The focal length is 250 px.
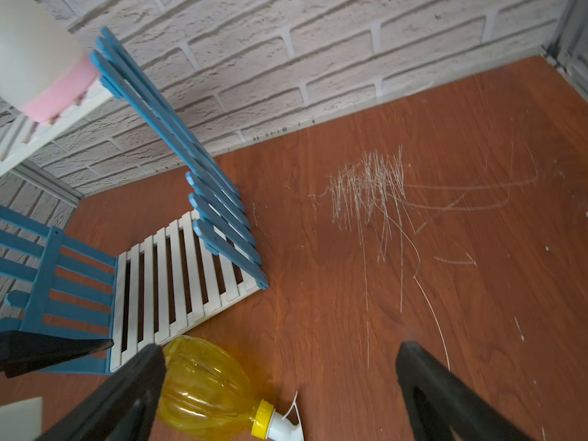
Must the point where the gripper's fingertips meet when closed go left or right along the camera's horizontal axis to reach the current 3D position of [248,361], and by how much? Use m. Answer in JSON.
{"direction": "left", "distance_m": 0.061}

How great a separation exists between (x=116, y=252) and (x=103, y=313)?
0.553 feet

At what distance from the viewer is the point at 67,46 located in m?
0.21

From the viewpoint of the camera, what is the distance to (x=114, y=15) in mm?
389

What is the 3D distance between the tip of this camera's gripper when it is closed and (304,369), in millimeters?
258

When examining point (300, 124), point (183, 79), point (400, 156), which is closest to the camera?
point (400, 156)

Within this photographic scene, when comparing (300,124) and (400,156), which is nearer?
(400,156)

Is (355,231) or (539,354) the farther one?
(355,231)

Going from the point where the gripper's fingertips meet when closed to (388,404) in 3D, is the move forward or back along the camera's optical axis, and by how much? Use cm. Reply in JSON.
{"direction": "forward", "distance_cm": 18.1}

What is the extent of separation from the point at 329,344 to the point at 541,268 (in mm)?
254

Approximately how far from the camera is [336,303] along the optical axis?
0.34 metres

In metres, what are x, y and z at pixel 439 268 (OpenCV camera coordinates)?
(0.184, 0.057, 0.325)

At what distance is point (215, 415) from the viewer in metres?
0.27

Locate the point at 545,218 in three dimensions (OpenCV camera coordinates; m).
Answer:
(0.304, -0.002, 0.315)

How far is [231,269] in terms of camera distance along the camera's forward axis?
40.6cm

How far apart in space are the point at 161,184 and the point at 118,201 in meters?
0.14

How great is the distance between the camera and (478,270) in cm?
31.1

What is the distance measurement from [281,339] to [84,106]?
1.117ft

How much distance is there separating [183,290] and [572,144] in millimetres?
603

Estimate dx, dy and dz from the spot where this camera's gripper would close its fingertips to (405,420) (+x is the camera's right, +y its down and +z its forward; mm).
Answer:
(119, 145, 171)

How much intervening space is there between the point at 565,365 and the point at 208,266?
1.459 ft

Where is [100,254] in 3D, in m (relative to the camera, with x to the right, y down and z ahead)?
(-0.376, 0.062, 0.464)

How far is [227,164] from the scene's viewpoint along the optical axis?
0.56 metres

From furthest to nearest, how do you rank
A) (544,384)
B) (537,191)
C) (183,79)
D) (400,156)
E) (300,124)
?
(300,124) > (183,79) > (400,156) > (537,191) > (544,384)

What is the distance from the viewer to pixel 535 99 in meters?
0.40

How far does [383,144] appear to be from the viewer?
1.486 feet
